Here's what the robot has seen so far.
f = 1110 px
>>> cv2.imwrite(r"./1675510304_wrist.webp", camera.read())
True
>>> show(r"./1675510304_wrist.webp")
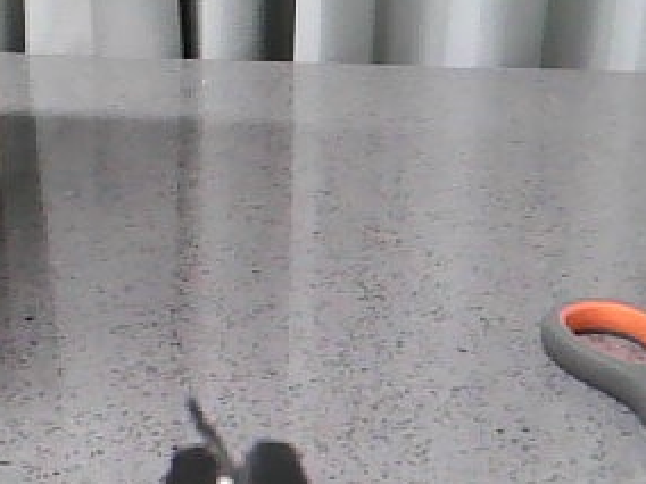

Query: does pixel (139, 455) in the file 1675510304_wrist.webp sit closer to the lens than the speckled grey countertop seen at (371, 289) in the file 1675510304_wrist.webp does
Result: yes
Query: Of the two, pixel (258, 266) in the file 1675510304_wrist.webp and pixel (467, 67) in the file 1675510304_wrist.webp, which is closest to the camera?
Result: pixel (258, 266) in the file 1675510304_wrist.webp
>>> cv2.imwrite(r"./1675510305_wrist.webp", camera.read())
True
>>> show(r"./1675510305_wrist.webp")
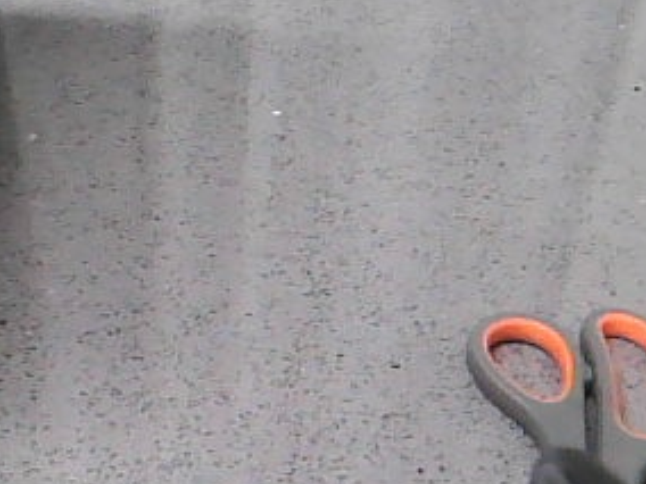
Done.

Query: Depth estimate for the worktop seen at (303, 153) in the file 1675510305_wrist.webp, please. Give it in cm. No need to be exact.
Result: 52
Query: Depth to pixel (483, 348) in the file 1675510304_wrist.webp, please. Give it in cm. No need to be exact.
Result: 37
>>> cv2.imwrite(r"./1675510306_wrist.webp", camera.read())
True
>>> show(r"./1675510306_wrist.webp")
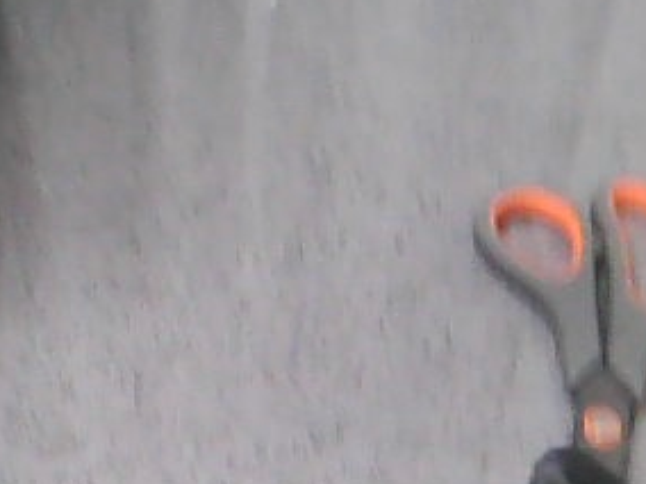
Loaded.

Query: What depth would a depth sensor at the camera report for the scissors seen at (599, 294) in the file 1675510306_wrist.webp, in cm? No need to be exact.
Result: 38
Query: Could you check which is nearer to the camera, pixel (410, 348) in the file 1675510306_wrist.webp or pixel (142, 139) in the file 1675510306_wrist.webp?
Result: pixel (410, 348) in the file 1675510306_wrist.webp
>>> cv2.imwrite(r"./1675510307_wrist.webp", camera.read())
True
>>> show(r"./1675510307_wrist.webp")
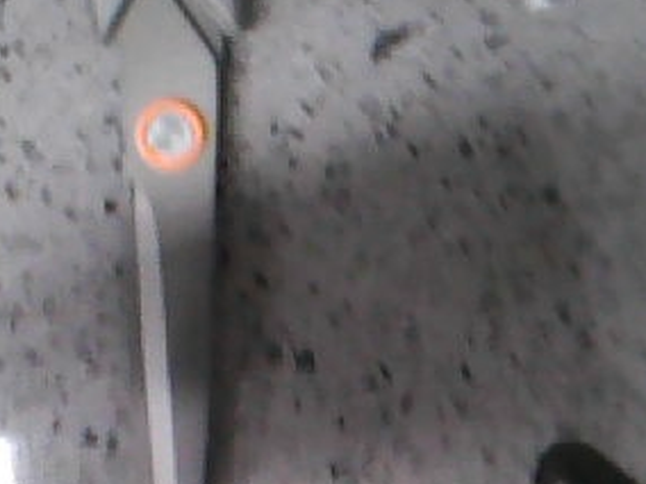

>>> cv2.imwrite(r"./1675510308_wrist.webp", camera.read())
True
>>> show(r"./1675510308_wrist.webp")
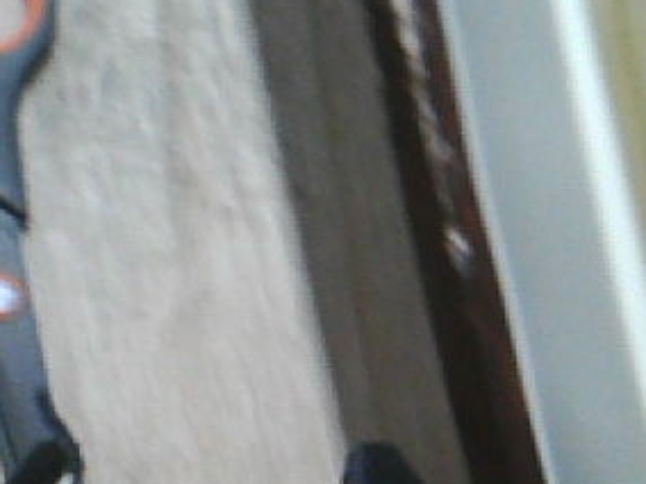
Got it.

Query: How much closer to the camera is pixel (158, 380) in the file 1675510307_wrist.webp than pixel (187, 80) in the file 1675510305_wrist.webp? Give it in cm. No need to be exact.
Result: 39
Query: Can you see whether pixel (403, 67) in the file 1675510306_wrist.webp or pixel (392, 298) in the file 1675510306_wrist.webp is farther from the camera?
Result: pixel (403, 67) in the file 1675510306_wrist.webp
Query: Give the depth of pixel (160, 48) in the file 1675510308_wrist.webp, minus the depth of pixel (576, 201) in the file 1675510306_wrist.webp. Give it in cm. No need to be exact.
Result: -16
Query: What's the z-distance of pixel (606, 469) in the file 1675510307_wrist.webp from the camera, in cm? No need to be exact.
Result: 11
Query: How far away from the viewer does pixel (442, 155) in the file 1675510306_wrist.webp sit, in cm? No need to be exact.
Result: 44
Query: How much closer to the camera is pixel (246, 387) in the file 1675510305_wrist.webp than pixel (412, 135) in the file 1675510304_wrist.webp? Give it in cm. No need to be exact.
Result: 21
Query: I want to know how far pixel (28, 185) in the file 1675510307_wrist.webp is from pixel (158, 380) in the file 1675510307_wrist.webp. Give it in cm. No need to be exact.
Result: 4
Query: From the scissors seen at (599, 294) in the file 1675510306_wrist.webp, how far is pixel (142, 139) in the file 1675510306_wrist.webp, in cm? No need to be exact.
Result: 18
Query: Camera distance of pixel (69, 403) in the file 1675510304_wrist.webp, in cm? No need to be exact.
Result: 33
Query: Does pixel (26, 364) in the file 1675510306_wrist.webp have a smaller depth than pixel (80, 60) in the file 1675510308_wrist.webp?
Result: no
